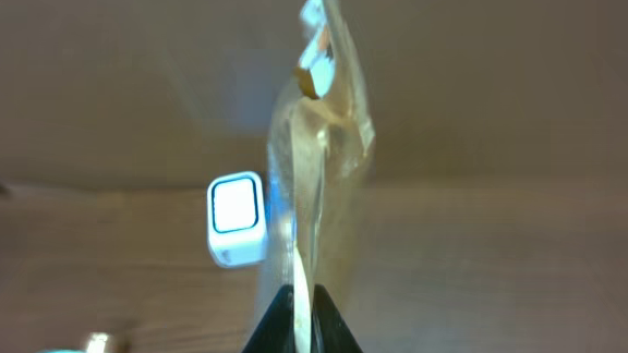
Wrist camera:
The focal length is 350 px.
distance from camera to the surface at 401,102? 48.3 centimeters
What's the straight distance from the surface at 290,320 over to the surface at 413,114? 46.3 centimeters
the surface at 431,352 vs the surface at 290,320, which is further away the surface at 431,352
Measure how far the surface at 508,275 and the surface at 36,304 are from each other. 73.6 centimeters
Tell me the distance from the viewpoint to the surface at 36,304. 57.7 centimeters
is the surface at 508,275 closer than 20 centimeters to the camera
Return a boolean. false
